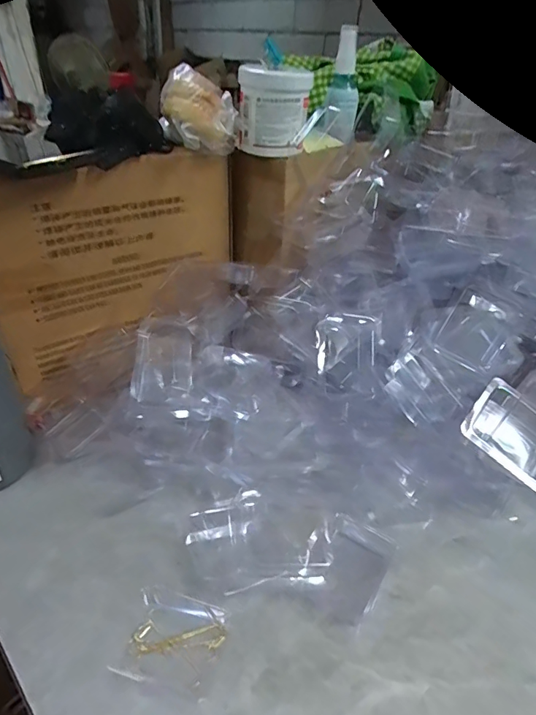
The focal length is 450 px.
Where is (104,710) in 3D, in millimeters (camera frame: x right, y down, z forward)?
(-108, 234, 298)

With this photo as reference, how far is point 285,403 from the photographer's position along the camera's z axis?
1.559 feet

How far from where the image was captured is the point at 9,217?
414 millimetres

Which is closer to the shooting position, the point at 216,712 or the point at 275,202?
the point at 216,712

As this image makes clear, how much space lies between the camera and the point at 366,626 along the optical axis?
0.356m

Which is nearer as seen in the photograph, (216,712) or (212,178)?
(216,712)

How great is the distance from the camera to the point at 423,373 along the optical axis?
1.584 ft

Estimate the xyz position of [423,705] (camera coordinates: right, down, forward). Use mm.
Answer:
(108, 242, 314)

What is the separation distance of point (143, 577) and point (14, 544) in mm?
124

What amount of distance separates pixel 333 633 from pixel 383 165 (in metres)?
0.470

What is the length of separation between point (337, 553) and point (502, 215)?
393 mm

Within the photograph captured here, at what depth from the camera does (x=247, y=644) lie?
33.7 cm

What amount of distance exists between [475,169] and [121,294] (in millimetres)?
473

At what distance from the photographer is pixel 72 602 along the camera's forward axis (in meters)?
0.356

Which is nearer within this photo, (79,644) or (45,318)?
(79,644)

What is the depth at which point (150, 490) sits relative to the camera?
0.443m

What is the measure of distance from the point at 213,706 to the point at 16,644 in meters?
0.149

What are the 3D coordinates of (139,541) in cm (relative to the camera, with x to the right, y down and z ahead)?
(-11.6, 16.5, 40.3)

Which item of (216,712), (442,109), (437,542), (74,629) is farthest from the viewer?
(442,109)

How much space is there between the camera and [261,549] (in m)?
0.397

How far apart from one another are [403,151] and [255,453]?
39.3 centimetres

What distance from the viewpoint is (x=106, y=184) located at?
45.4 cm

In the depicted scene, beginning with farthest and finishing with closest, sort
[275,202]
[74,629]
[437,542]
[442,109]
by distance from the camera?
[442,109], [275,202], [437,542], [74,629]
